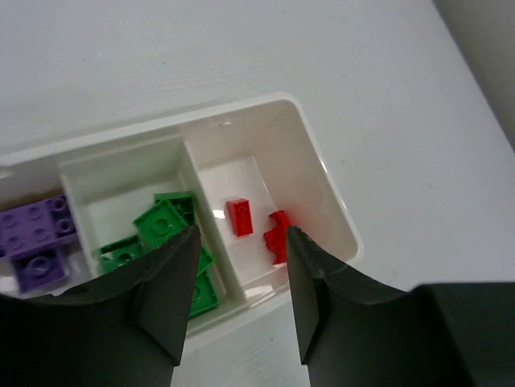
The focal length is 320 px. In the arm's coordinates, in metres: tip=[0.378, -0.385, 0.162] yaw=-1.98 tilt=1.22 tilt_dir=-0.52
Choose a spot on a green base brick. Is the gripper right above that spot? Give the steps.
Green base brick: pixel (204, 301)
Spot straight below the gripper: (214, 258)
Error right in the image ≈ -0.004 m
Error up in the image ≈ -0.031 m
Image right, in the arm's axes = (cos(yaw), sin(yaw)) = (cos(-1.98), sin(-1.98)) = (-0.398, -0.917)
Image up, in the arm's axes = (-sin(yaw), cos(yaw)) = (0.917, -0.398)
Move = error right × image right + error up × image up = -0.004 × (-0.398, -0.917) + (-0.031) × (0.917, -0.398) = (-0.027, 0.016) m
Goal = tip + move = (0.378, -0.385) + (-0.027, 0.016) = (0.351, -0.369) m
Length of the move = √((-0.027)² + 0.016²) = 0.031 m
Lined up (within 0.02 m)? 0.031 ≥ 0.02, so no
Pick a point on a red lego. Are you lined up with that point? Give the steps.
Red lego: pixel (238, 209)
Spot straight below the gripper: (214, 258)
Error right in the image ≈ 0.025 m
Error up in the image ≈ 0.049 m
Image right, in the arm's axes = (cos(yaw), sin(yaw)) = (cos(-1.98), sin(-1.98)) = (-0.398, -0.917)
Image up, in the arm's axes = (-sin(yaw), cos(yaw)) = (0.917, -0.398)
Move = error right × image right + error up × image up = 0.025 × (-0.398, -0.917) + 0.049 × (0.917, -0.398) = (0.035, -0.042) m
Goal = tip + move = (0.378, -0.385) + (0.035, -0.042) = (0.413, -0.427) m
Length of the move = √(0.035² + (-0.042)²) = 0.055 m
Lined up (within 0.02 m)? 0.055 ≥ 0.02, so no
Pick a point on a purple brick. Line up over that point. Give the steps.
Purple brick: pixel (40, 269)
Spot straight below the gripper: (214, 258)
Error right in the image ≈ -0.124 m
Error up in the image ≈ -0.009 m
Image right, in the arm's axes = (cos(yaw), sin(yaw)) = (cos(-1.98), sin(-1.98)) = (-0.398, -0.917)
Image up, in the arm's axes = (-sin(yaw), cos(yaw)) = (0.917, -0.398)
Move = error right × image right + error up × image up = -0.124 × (-0.398, -0.917) + (-0.009) × (0.917, -0.398) = (0.041, 0.117) m
Goal = tip + move = (0.378, -0.385) + (0.041, 0.117) = (0.419, -0.268) m
Length of the move = √(0.041² + 0.117²) = 0.124 m
Lined up before the move (within 0.02 m)? 0.124 ≥ 0.02, so no
